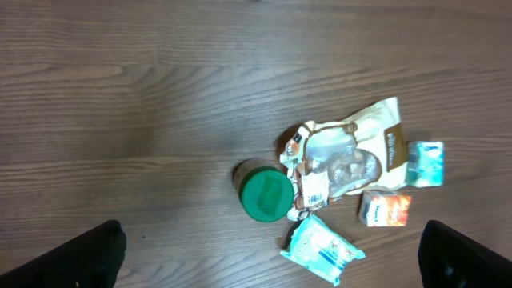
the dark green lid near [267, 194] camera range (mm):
312
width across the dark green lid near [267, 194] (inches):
2.5
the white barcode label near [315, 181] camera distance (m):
0.376
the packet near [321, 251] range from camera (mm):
406
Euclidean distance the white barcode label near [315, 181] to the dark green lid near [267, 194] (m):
0.097
